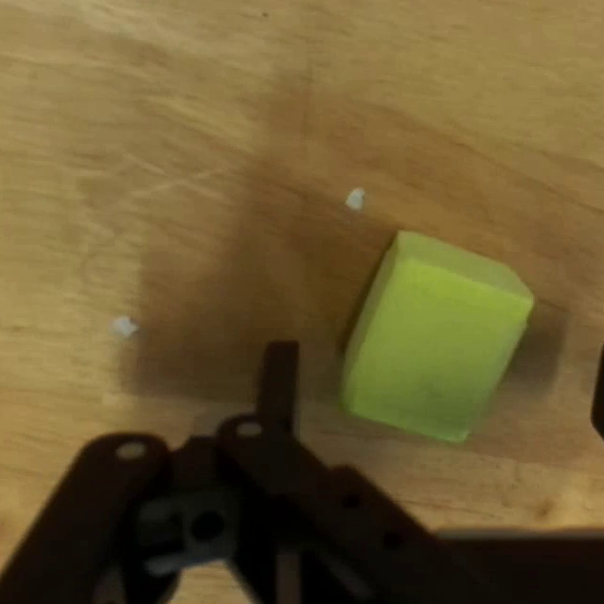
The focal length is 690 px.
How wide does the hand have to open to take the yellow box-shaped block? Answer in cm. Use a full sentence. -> The real width of the yellow box-shaped block is roughly 3.4 cm.
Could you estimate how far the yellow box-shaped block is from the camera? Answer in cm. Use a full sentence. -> The distance between the lens and the yellow box-shaped block is 14.6 cm.
